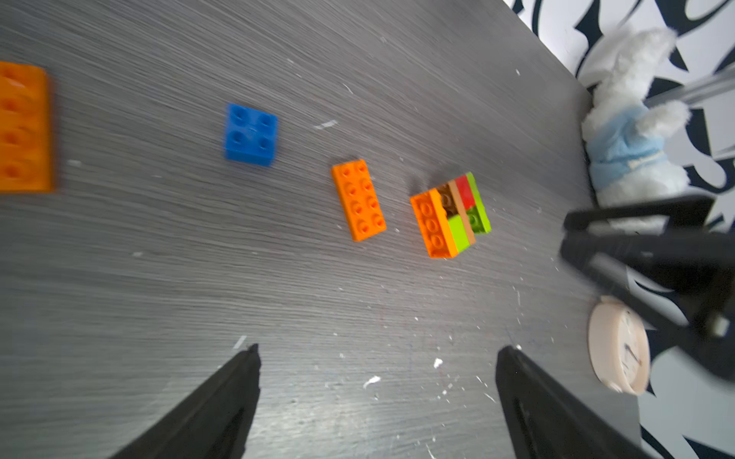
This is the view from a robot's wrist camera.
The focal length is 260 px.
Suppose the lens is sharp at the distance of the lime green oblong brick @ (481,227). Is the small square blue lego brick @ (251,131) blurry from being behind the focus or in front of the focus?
In front of the focus
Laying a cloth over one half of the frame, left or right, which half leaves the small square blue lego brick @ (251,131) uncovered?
Right
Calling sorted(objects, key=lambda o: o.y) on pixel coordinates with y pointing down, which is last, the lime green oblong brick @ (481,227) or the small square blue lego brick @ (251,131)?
The lime green oblong brick
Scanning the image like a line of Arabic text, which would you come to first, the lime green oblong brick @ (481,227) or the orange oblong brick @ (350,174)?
The lime green oblong brick
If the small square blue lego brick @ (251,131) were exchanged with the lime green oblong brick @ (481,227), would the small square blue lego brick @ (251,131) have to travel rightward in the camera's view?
Yes
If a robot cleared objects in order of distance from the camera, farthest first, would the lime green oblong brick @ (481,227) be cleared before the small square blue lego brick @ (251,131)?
Yes
